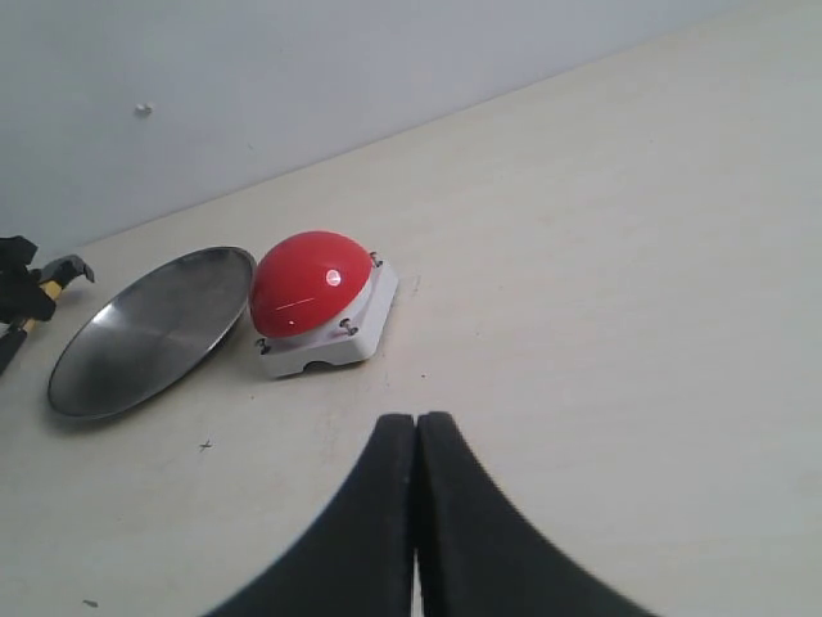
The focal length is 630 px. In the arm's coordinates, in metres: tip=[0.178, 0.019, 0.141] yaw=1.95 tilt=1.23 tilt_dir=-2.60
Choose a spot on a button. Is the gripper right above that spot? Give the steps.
Button: at (308, 286)
Spot straight below the gripper: below the picture
Offset right in the picture ≈ -0.127 m
Offset up in the picture ≈ 0.235 m
Picture right, in the arm's axes = (cos(yaw), sin(yaw)) = (cos(1.95), sin(1.95)) = (-0.370, 0.929)
Picture up, in the arm's axes = (-sin(yaw), cos(yaw)) = (-0.929, -0.370)
Move = offset right × picture right + offset up × picture up = -0.127 × (-0.370, 0.929) + 0.235 × (-0.929, -0.370) = (-0.171, -0.205) m
Goal = tip + move = (0.178, 0.019) + (-0.171, -0.205) = (0.007, -0.186) m
Distance to move = √((-0.171)² + (-0.205)²) = 0.267 m
Lined up (within 0.02 m)? 0.267 ≥ 0.02, so no
